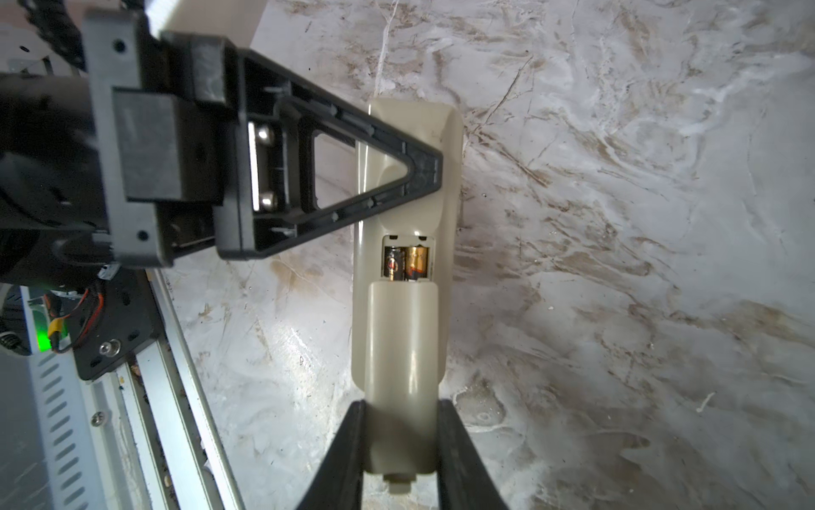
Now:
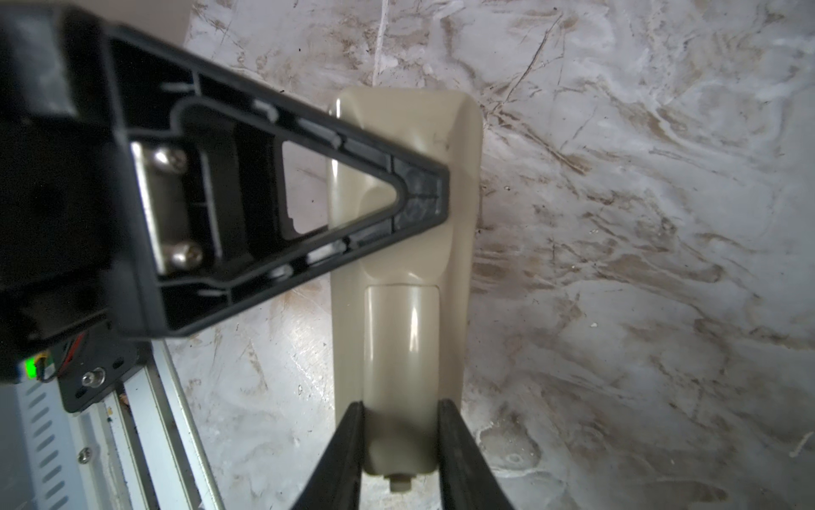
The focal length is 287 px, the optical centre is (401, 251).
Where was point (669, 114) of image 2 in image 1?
[614, 142]
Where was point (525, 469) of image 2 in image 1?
[492, 425]
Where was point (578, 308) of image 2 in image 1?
[539, 294]
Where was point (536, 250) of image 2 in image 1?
[506, 246]
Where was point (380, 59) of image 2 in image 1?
[380, 82]
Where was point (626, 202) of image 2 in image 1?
[578, 210]
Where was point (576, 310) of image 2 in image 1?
[537, 296]
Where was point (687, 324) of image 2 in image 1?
[623, 308]
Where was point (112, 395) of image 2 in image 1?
[124, 366]
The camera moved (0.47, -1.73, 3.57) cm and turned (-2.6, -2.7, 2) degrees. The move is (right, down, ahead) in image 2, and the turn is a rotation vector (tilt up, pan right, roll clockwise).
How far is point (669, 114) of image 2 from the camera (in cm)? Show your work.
Same point in image 1: (614, 142)
Lens distortion: small, but non-square pixels can throw off triangulation
Estimated depth ≈ 20.8 cm
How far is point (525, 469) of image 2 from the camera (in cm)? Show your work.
Same point in image 1: (492, 425)
Lens distortion: small, but non-square pixels can throw off triangulation
Estimated depth ≈ 17.1 cm
